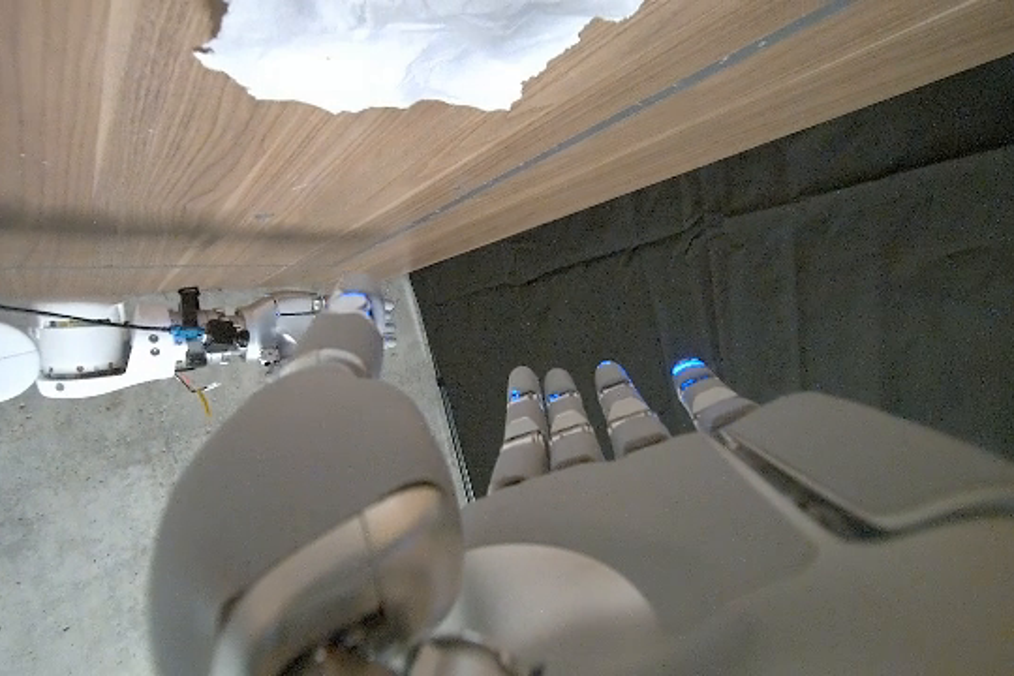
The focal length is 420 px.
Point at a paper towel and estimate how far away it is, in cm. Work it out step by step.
Location: (344, 55)
Edge pixels: (198, 56), (553, 56)
Size in pixels = 553 − 198 = 355 px
Actual size ≈ 20.8 cm
Depth = focal length × actual size ÷ size in pixels = 420 × 20.8 ÷ 355 = 24.6 cm
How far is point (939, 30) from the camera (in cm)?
32.5
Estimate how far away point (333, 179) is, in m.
0.418
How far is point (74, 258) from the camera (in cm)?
53.3
